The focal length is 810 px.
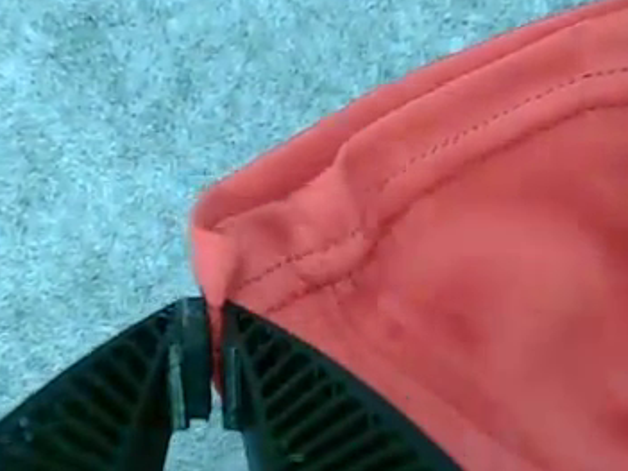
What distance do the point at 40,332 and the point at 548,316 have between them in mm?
108

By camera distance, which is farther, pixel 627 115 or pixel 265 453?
pixel 627 115

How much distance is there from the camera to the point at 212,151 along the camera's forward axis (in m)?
0.169

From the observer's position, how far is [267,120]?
0.168 meters

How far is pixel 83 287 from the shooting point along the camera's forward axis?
0.576 feet

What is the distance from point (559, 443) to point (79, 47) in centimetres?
12.9

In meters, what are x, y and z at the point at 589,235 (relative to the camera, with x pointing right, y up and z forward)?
(0.055, 0.000, 0.169)

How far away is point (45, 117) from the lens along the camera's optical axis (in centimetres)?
16.7

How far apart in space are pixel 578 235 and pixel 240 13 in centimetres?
8.1

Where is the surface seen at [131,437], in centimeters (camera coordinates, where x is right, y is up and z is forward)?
(-2.2, -2.5, 9.9)

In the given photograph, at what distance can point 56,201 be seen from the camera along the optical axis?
17.1 centimetres

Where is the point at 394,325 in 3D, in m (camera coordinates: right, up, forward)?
(0.016, -0.018, 0.171)

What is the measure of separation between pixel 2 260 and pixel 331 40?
86 mm

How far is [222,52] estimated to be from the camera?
165 mm

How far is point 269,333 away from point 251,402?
17mm

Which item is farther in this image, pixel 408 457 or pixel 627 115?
pixel 627 115

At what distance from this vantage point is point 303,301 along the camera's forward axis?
0.164 m

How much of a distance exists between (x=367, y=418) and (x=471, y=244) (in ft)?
0.239

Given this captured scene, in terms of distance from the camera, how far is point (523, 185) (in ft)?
0.548

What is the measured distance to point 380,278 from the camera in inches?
6.66
